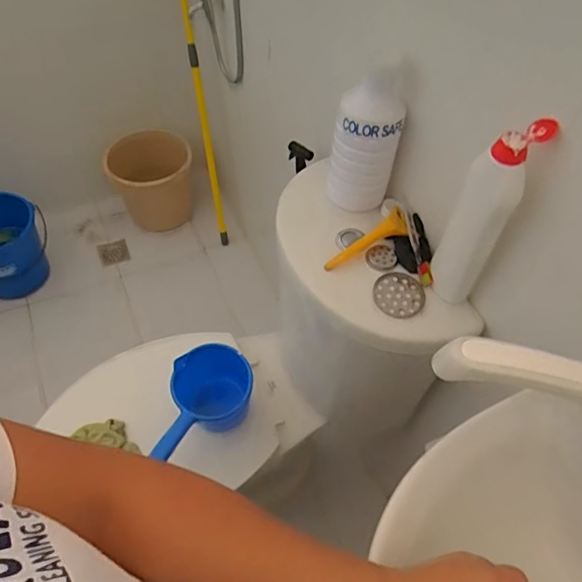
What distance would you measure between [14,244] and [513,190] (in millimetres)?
1520

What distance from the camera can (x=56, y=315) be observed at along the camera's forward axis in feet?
5.346

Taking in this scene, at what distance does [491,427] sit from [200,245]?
1449 millimetres

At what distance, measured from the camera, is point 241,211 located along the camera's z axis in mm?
1772

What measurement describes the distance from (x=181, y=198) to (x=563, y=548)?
1489 millimetres

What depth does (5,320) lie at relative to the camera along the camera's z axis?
5.220 feet

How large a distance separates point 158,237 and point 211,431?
3.449ft

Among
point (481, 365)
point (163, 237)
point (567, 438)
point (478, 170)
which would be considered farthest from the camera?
point (163, 237)

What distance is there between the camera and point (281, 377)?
1044 millimetres

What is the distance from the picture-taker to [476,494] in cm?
45.8

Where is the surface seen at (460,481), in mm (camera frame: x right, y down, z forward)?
(157, 176, 453)

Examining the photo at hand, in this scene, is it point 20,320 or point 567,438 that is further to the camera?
point 20,320

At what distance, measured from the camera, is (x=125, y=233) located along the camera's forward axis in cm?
175.9

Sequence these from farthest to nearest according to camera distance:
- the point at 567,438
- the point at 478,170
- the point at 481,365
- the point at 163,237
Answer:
1. the point at 163,237
2. the point at 478,170
3. the point at 567,438
4. the point at 481,365

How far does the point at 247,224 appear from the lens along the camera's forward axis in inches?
68.86

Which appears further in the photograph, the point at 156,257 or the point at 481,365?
the point at 156,257

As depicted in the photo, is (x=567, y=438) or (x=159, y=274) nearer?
(x=567, y=438)

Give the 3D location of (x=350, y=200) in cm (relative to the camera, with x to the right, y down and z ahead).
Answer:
(9.5, -14.3, 77.9)

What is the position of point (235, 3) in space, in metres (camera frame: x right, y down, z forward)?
(-0.138, -0.723, 1.230)

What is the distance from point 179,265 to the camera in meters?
1.729

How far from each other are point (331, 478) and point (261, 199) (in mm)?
962

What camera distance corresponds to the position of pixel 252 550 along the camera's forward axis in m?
0.324

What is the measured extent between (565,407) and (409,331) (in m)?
0.241
